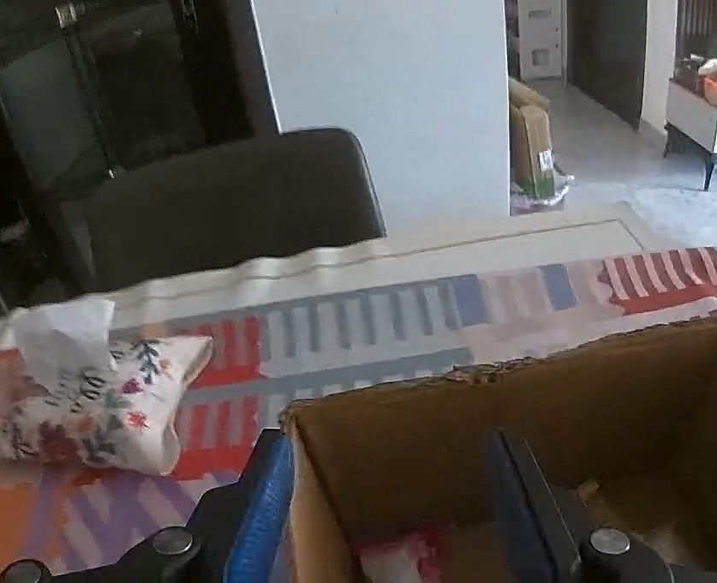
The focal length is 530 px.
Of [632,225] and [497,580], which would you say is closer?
[497,580]

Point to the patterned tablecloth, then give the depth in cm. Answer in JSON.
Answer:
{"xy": [363, 318], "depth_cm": 47.4}

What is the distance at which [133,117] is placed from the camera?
1.30 meters

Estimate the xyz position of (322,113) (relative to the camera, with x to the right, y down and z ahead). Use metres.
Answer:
(-0.092, -0.436, 1.243)

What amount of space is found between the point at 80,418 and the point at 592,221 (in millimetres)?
551

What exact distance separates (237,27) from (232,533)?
4.011 feet

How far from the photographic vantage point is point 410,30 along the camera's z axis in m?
1.13

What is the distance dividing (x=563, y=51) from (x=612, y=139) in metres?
1.07

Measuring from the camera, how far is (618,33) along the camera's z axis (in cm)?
240.6

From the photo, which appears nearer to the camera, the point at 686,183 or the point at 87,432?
the point at 87,432

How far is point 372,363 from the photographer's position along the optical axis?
43.8 centimetres

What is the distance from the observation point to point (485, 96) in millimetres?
1250

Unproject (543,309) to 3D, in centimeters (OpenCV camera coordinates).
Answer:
(16.6, 1.6, 45.3)

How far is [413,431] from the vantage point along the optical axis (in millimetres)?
231

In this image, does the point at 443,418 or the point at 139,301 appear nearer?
the point at 443,418

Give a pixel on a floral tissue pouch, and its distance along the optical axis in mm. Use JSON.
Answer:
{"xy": [98, 404], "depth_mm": 366}

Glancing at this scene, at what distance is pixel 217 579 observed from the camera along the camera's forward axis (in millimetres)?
70

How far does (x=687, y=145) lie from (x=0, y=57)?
2588mm

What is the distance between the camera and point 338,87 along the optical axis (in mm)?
1205
